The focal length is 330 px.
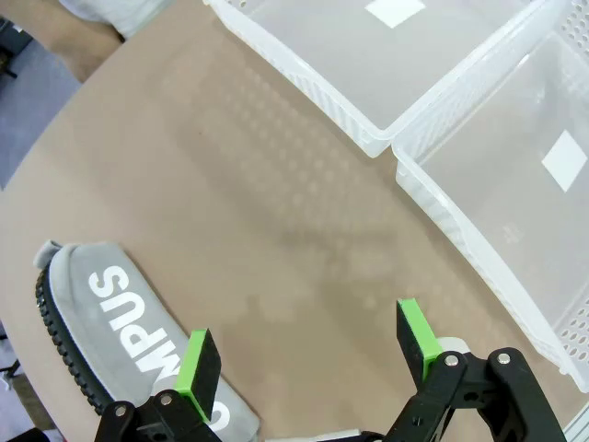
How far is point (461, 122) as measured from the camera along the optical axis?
0.781 ft

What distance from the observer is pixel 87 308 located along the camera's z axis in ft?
0.641

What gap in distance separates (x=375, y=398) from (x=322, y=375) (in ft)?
0.147

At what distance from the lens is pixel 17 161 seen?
1424 millimetres

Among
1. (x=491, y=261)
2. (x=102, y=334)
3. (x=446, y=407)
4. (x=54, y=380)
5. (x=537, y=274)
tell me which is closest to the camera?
(x=446, y=407)

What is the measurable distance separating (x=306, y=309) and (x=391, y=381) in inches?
3.40

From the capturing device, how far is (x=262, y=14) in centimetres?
27.3

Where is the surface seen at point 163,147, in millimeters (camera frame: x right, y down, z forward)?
(-117, -69, 272)

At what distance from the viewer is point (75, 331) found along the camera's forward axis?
0.564 ft

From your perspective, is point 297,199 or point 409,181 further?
point 297,199

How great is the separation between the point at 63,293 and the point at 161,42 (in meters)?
0.256

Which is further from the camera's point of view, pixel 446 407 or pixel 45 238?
pixel 45 238

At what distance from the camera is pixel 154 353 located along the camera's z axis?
0.713 ft

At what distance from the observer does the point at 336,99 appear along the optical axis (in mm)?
181

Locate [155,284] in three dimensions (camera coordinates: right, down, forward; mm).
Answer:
(-117, 49, 260)

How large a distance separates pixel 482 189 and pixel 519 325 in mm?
108

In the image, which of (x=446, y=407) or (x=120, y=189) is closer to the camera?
(x=446, y=407)

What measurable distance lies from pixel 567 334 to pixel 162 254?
33.7 cm

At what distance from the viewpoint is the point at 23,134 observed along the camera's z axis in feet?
4.741

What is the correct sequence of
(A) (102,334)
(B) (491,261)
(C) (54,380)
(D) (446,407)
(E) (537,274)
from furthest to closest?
(C) (54,380), (E) (537,274), (A) (102,334), (B) (491,261), (D) (446,407)

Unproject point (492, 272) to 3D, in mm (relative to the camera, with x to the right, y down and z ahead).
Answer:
(108, 25, 161)

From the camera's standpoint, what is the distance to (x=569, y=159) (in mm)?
220

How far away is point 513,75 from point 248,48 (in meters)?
0.245
